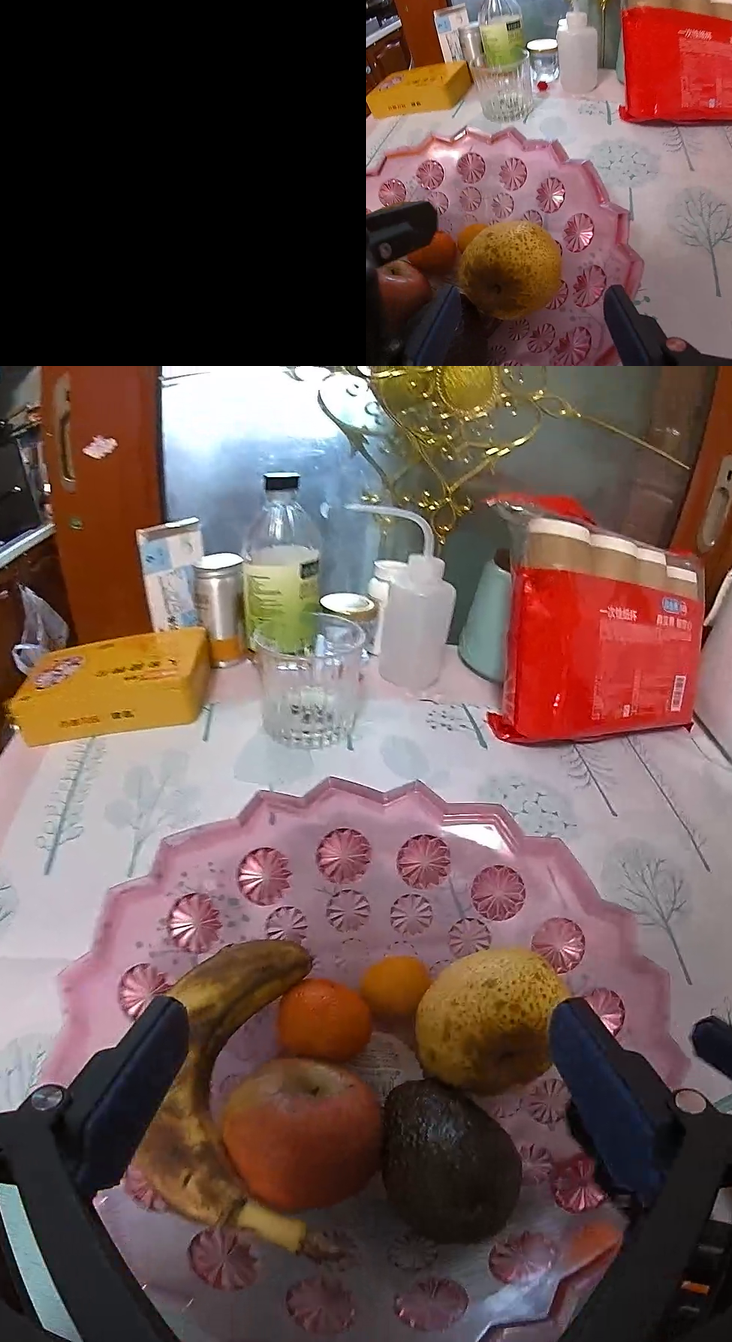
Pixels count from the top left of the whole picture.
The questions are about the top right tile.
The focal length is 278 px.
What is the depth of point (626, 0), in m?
0.253
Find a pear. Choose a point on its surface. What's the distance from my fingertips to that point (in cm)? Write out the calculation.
Where the fingertips would meet: at (534, 293), depth ≈ 12.9 cm
Pear: at (510, 269), depth ≈ 16.4 cm
Ahead = object depth − fingertip depth = 16.4 − 12.9 = 3.5 cm
Right of the fingertips ≈ -1.4 cm
Down from the fingertips ≈ -0.5 cm
Total distance = √(ahead² + right² + down²) = √(3.5² + (-1.4)² + (-0.5)²) = 3.8 cm
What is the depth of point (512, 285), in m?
0.165
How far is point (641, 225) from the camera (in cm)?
25.2
